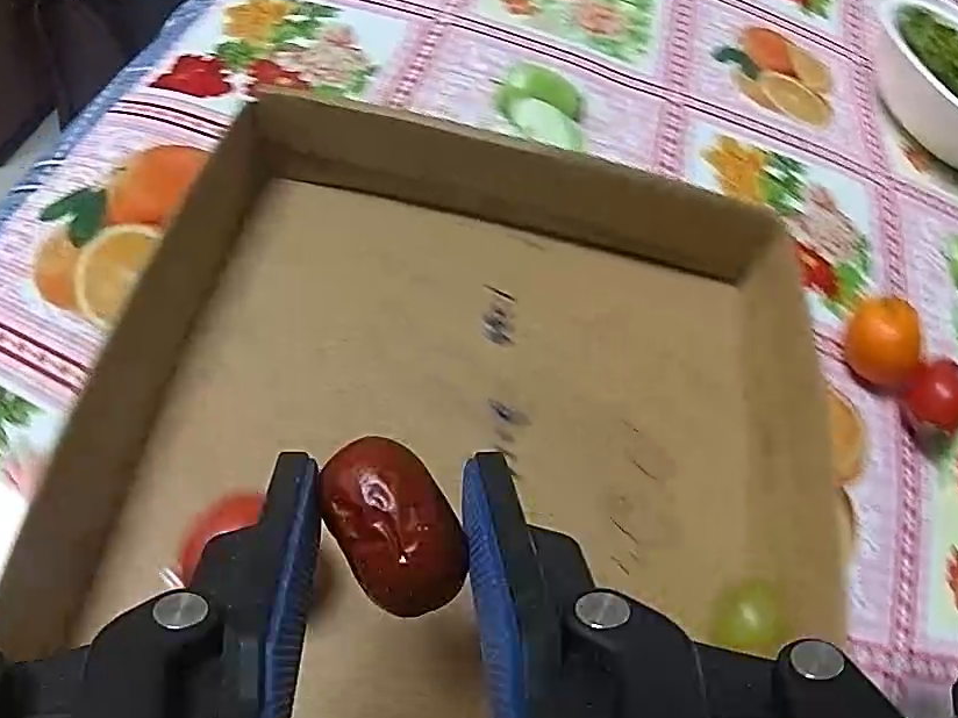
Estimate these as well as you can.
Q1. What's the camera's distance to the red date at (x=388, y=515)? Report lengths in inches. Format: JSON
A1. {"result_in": 4.5}

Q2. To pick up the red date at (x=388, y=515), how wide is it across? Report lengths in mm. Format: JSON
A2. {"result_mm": 20}

